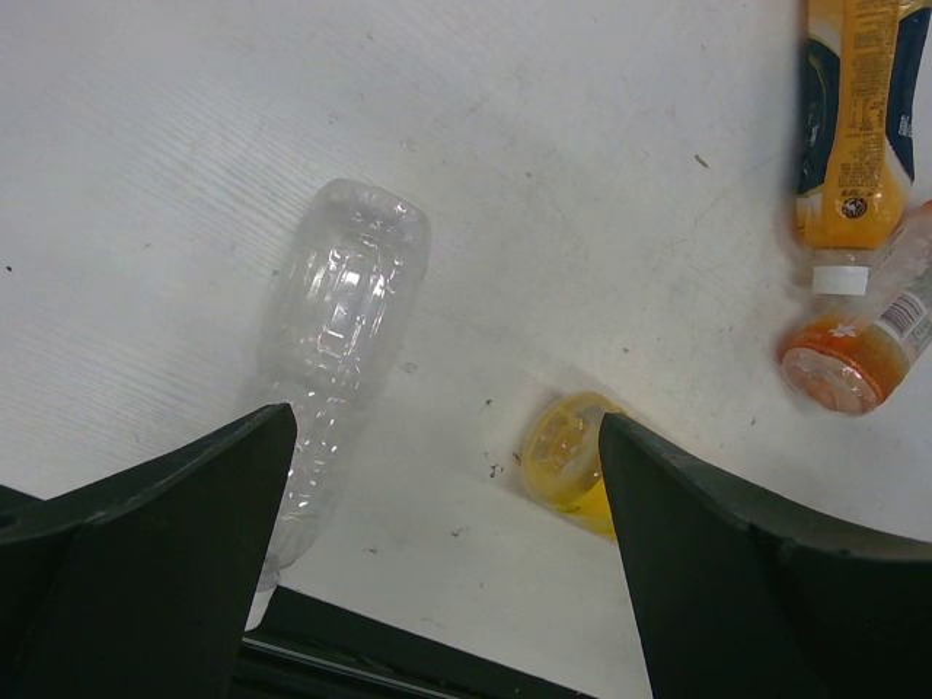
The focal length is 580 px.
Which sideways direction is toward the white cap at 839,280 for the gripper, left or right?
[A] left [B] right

B

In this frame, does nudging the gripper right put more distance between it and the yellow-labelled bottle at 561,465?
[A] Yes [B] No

B

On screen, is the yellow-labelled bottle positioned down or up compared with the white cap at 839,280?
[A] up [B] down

B

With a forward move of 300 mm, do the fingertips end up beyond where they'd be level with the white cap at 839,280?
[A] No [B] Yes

B

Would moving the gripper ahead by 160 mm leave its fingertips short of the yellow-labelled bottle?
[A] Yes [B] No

B

